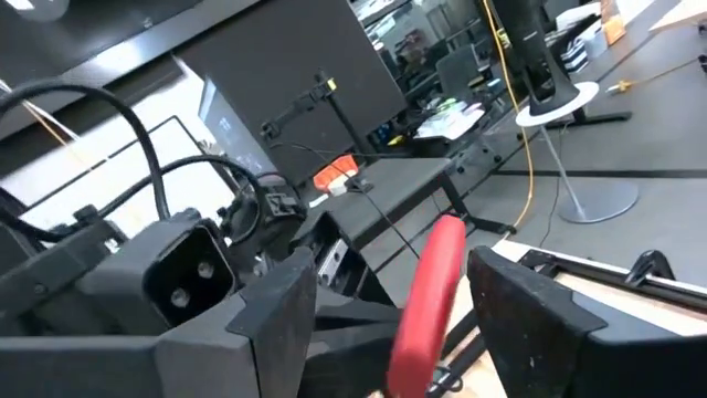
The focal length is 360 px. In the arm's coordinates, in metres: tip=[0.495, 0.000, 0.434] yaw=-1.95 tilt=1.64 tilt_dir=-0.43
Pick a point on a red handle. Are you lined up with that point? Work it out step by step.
Red handle: at (434, 290)
Where the gripper would land if lowered vertically: (413, 288)
Error right in the picture ~ 0.006 m
Error up in the picture ~ -0.003 m
Picture right, in the arm's axes = (cos(yaw), sin(yaw)) = (cos(-1.95), sin(-1.95)) = (-0.370, -0.929)
Picture up, in the arm's axes = (-sin(yaw), cos(yaw)) = (0.929, -0.370)
Move = error right * picture right + error up * picture up = 0.006 * (-0.370, -0.929) + (-0.003) * (0.929, -0.370) = (-0.005, -0.004) m
Goal = tip + move = (0.495, 0.000) + (-0.005, -0.004) = (0.490, -0.004) m
Length of the move = sqrt((-0.005)**2 + (-0.004)**2) = 0.006 m
Lined up (within 0.02 m)? 0.006 < 0.02, so yes
